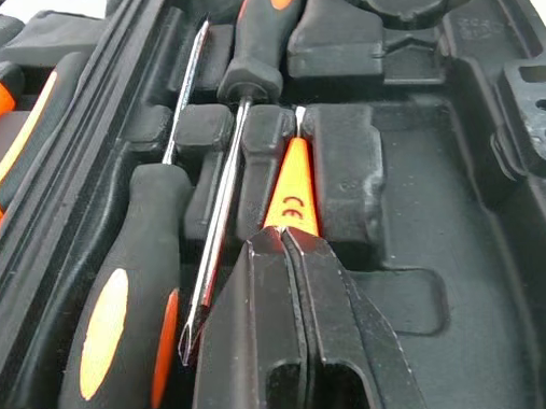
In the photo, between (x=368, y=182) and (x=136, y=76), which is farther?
(x=136, y=76)

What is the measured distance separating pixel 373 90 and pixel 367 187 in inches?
2.19

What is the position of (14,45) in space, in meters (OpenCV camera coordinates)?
(-0.114, -0.070, 0.183)

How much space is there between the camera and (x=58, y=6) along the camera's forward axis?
20.5cm

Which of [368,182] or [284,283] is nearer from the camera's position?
[284,283]

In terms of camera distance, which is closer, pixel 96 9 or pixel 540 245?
pixel 540 245

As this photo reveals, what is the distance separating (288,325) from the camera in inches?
2.42

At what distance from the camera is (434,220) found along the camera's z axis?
5.06 inches

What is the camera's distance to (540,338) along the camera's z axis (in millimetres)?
102

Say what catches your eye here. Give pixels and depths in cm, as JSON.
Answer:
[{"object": "slim orange screwdriver", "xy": [291, 203], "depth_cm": 11.4}, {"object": "black tool case", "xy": [462, 230], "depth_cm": 12.5}]

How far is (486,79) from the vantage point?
0.139 metres

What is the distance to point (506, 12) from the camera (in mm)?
159

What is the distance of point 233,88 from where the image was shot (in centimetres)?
15.2

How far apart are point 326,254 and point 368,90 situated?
0.097m

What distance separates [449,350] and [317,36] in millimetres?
118

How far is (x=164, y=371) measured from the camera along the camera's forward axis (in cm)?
9.8

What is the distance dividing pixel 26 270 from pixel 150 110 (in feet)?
0.227

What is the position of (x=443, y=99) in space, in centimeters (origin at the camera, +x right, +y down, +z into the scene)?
(6.0, -3.7, 15.5)
